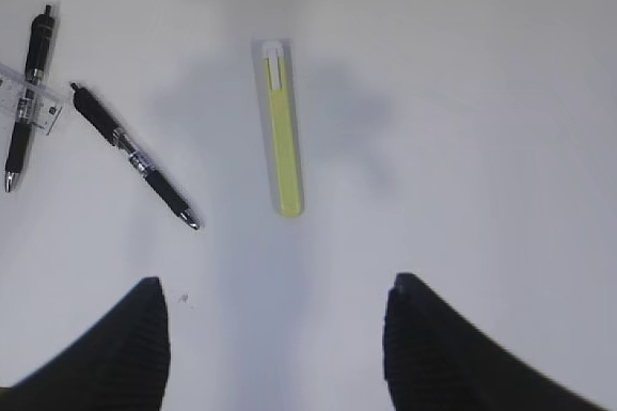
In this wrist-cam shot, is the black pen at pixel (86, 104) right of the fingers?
Nope
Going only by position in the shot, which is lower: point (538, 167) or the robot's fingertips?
The robot's fingertips
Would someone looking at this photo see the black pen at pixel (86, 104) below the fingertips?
Nope
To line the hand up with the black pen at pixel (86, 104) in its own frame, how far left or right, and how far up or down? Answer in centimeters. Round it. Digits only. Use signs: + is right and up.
(-13, -4)
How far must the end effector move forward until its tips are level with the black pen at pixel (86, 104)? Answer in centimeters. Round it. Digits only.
29
